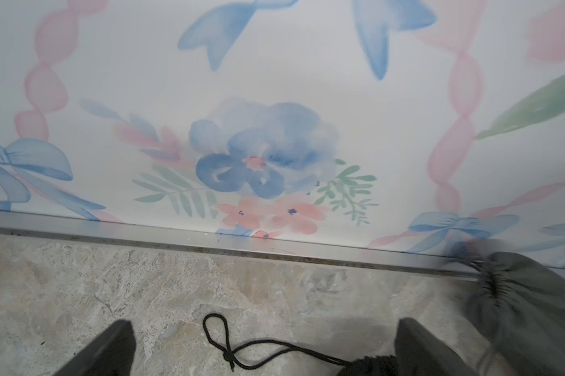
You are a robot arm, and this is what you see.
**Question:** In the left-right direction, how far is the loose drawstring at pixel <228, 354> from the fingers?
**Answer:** Estimate: 41 mm left.

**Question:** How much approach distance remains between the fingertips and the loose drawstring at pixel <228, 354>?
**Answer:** Roughly 121 mm.

